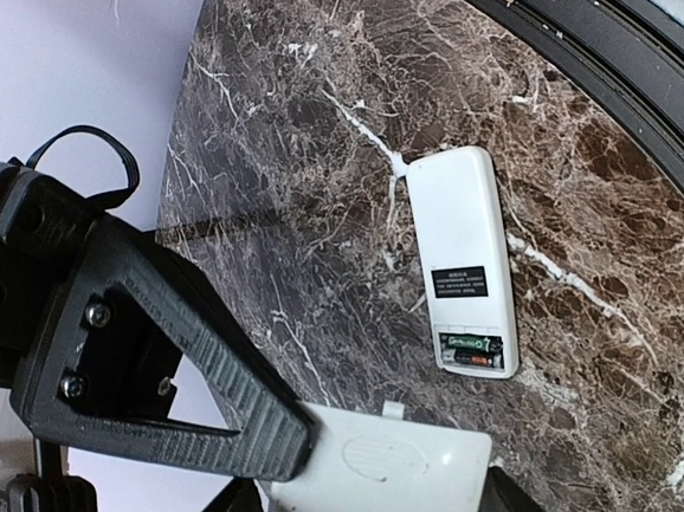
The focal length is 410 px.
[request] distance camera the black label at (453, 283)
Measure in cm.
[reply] 22.7 centimeters from the camera.
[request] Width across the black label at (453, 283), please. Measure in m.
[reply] Best guess: 0.016 meters.
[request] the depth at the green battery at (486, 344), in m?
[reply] Its depth is about 0.222 meters.
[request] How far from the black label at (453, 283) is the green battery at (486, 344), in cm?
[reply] Straight line: 4.0 centimeters.
